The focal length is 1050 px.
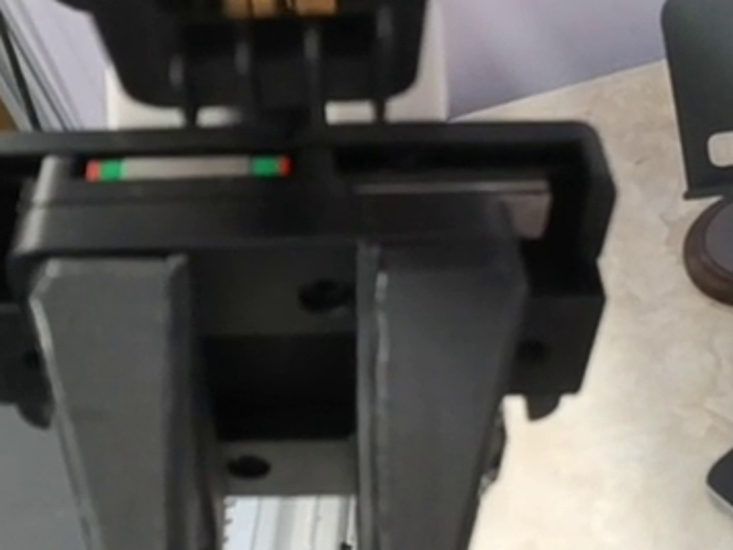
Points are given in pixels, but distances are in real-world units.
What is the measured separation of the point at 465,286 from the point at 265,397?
0.048 metres

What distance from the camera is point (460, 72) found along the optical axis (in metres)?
0.761

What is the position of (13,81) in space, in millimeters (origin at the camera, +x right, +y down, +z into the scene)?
(-262, -144, 743)

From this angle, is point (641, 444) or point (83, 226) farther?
point (641, 444)

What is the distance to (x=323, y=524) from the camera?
1.555 feet

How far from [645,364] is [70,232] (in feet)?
1.279

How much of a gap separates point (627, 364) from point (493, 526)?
0.106m

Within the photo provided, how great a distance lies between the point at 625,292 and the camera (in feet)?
1.741

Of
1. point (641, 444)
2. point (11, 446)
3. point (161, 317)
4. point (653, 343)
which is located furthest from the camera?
point (11, 446)

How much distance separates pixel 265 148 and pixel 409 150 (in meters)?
0.021

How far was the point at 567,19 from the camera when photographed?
2.390 feet

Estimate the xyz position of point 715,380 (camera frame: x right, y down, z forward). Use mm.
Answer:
(158, 48, 465)

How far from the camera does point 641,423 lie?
0.461m

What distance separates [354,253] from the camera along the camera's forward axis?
14.1 cm

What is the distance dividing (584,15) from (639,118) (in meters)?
0.116

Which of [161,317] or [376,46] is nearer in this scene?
[376,46]

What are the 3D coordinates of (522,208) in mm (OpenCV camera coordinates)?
(23, -10, 155)

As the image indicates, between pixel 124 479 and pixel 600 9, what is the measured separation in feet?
2.173

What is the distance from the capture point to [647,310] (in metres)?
0.514

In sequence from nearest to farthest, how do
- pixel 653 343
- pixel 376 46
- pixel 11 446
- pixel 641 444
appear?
1. pixel 376 46
2. pixel 641 444
3. pixel 653 343
4. pixel 11 446

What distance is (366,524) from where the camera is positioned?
4.92 inches

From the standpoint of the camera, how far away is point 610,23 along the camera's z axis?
728 mm

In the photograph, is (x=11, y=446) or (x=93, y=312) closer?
(x=93, y=312)
